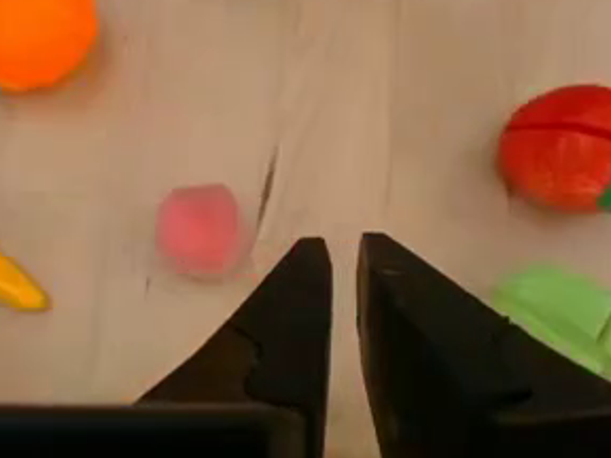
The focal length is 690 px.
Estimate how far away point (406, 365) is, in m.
0.066
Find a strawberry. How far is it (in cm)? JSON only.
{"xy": [575, 151], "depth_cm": 21.7}
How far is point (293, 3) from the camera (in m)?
0.273
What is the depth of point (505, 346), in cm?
6.8
